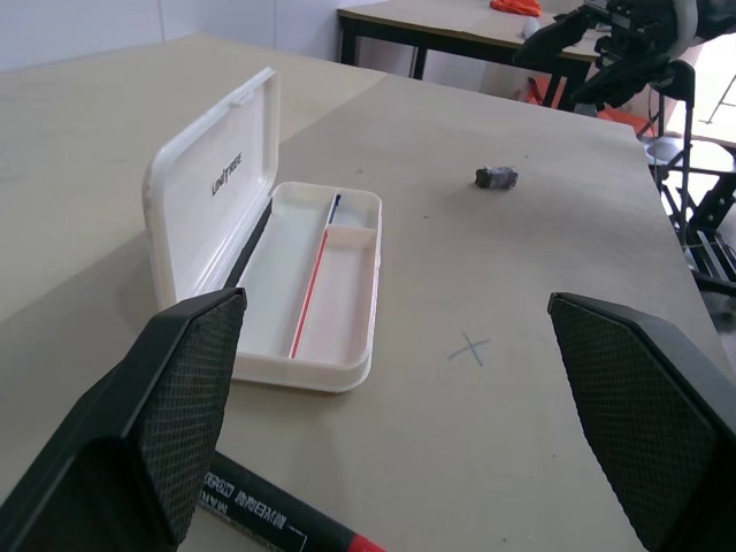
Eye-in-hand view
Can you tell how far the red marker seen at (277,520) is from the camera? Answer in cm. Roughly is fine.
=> 15 centimeters
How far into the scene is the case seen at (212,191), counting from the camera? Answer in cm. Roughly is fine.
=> 23 centimeters
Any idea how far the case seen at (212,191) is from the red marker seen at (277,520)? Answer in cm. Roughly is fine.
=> 16 centimeters
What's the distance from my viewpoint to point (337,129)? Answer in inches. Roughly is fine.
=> 20 inches
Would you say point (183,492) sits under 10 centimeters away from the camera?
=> Yes
